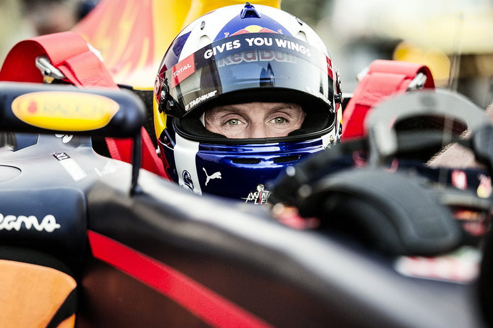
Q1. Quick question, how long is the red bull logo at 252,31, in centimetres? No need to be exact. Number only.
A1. 9

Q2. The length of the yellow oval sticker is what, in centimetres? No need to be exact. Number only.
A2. 11

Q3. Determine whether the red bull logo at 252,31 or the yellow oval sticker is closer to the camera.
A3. yellow oval sticker

